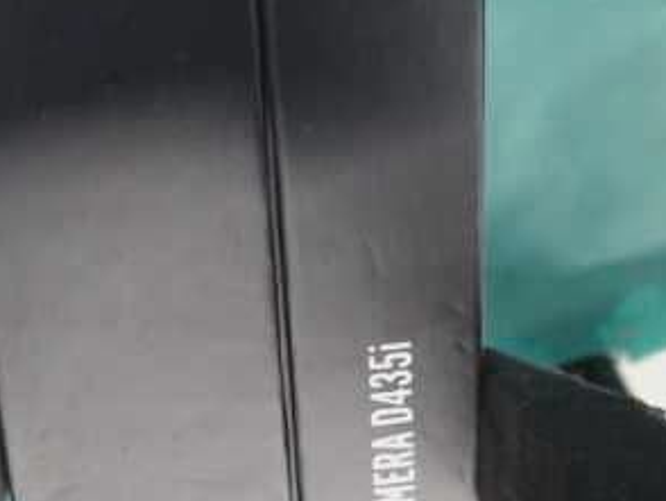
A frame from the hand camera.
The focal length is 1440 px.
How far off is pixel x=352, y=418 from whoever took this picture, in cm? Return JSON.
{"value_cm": 16.2}
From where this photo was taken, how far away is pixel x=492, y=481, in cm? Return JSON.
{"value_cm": 16.3}
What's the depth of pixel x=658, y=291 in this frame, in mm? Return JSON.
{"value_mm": 535}
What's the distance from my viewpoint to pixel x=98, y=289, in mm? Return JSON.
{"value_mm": 154}
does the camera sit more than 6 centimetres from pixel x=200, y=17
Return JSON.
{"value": true}
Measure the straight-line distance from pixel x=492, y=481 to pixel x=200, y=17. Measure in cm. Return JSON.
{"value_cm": 6.1}
